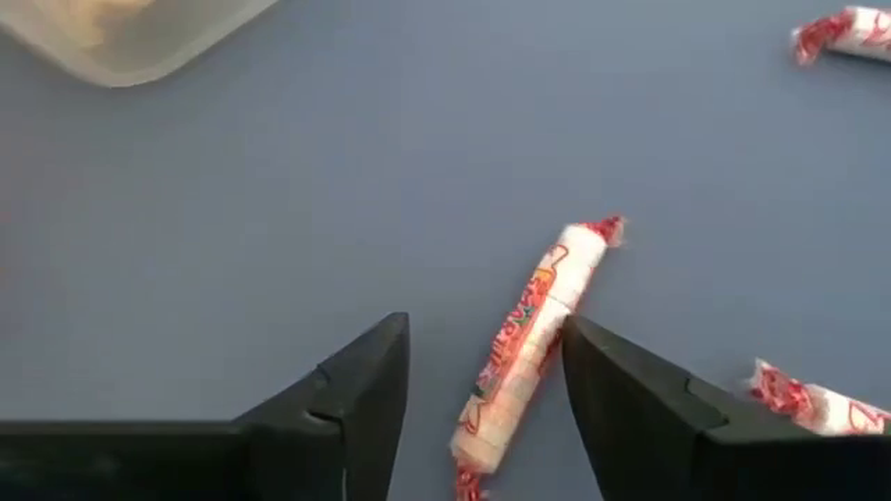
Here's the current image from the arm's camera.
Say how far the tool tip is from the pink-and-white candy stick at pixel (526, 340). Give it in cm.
0.9
